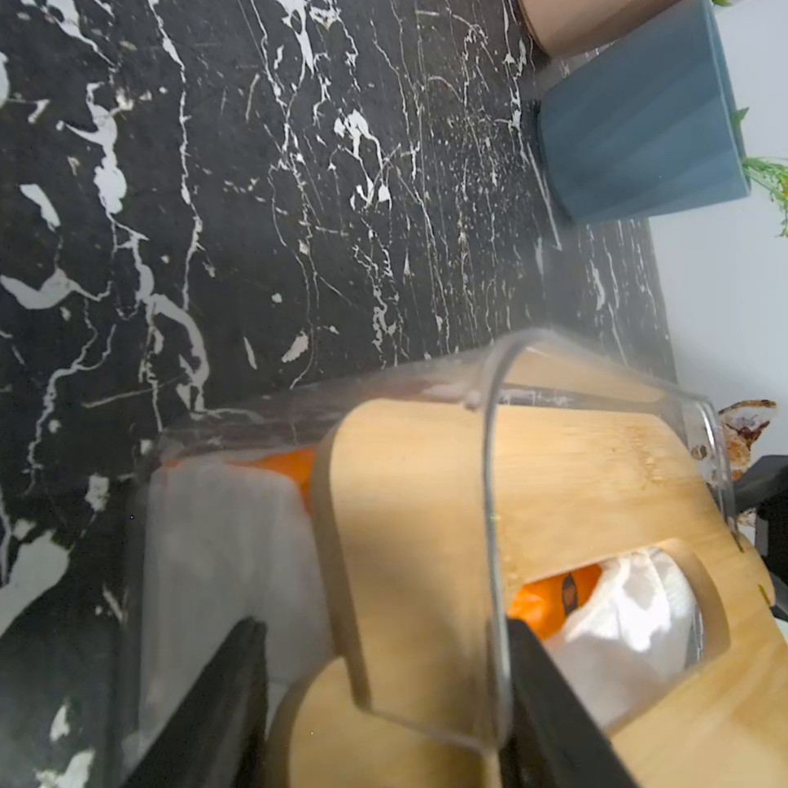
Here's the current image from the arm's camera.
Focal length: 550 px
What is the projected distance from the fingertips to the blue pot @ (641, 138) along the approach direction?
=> 12.6 in along the approach axis.
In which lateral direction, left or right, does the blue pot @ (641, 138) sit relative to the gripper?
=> My answer: right.
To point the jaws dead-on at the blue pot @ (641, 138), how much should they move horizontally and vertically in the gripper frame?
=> Go 6.7 in to the right and 1.4 in up.
